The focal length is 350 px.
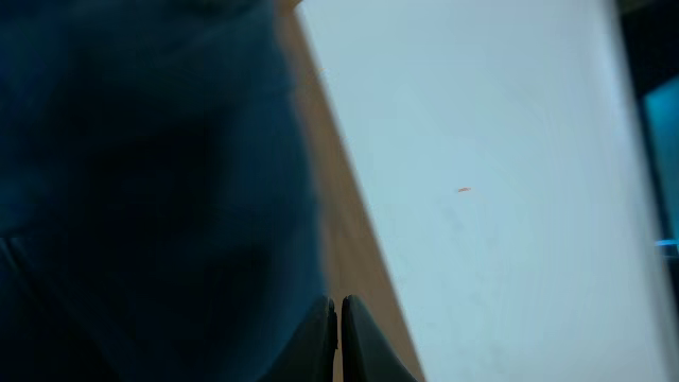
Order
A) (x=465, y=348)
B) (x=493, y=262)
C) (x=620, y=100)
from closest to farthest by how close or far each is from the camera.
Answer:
(x=620, y=100) < (x=493, y=262) < (x=465, y=348)

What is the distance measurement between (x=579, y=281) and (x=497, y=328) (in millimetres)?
149

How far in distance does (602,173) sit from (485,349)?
1.116ft

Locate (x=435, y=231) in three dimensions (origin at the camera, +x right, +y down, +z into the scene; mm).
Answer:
(149, 65, 555)

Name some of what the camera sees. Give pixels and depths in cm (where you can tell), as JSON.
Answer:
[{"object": "navy fabric", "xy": [148, 191]}, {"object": "white wall", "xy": [509, 159], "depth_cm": 46.9}]

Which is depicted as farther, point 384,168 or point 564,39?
point 384,168

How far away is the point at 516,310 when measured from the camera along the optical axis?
53.2 centimetres

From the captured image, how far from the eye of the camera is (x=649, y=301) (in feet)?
1.47

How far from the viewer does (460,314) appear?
1.909 ft

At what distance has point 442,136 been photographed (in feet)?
1.65

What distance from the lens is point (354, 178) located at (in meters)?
0.60

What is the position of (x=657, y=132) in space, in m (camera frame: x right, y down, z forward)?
(0.369, -0.070, 0.400)

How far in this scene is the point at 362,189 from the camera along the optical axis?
59.6cm

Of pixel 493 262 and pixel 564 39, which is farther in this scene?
pixel 493 262

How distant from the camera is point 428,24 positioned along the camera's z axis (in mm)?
463

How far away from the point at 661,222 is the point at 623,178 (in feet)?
0.25

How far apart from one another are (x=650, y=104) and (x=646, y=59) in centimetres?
5.1

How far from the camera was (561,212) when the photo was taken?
1.508 feet
